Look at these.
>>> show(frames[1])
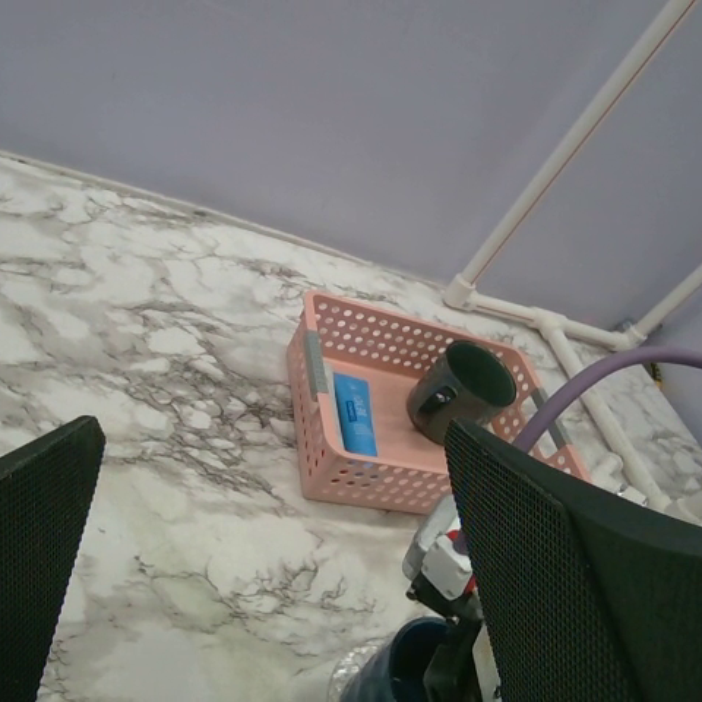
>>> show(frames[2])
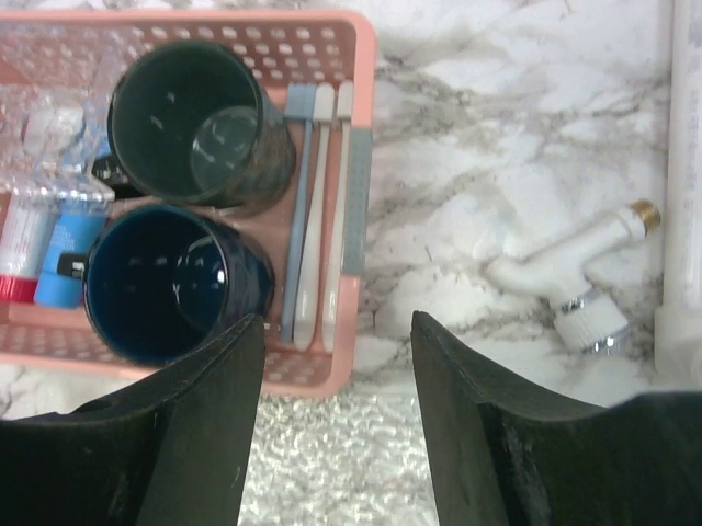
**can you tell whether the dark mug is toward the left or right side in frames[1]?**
Right

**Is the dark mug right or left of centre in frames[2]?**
Left

